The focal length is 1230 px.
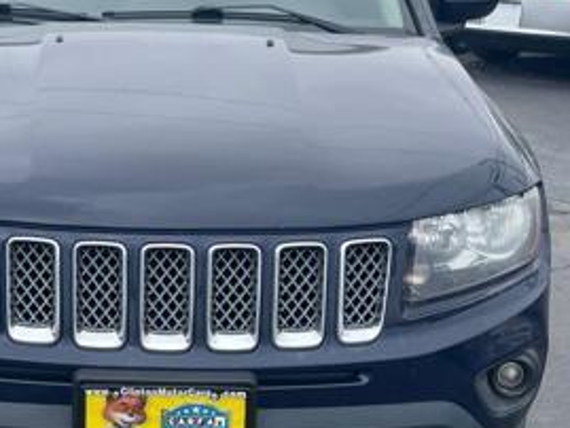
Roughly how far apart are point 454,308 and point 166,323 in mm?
659

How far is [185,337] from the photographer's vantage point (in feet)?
8.51

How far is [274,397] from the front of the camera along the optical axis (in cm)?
260

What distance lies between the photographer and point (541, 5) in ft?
32.6

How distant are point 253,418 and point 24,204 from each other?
66cm

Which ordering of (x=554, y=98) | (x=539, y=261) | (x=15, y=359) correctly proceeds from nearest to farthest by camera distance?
(x=15, y=359) < (x=539, y=261) < (x=554, y=98)

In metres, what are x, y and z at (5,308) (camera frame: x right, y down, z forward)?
(-0.59, 0.20, 2.58)

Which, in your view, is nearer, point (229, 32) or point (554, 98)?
point (229, 32)

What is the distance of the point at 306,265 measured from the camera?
2640 mm

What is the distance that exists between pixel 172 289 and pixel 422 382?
1.89 ft

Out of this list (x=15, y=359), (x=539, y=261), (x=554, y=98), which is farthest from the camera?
(x=554, y=98)

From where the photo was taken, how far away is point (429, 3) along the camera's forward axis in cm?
418

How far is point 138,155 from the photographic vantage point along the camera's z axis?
2719 mm

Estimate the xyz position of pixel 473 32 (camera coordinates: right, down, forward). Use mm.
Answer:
(1554, -1502, 10322)

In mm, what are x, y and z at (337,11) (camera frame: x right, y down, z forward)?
(166, -637, 3879)

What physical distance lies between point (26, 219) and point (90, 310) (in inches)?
9.2

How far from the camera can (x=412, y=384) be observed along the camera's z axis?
8.83 feet

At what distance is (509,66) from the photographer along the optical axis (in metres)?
11.3

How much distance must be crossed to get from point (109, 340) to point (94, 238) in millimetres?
216

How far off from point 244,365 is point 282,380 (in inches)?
3.4

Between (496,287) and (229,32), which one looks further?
(229,32)

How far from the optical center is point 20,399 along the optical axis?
8.38ft

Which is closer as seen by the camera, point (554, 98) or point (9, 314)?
point (9, 314)
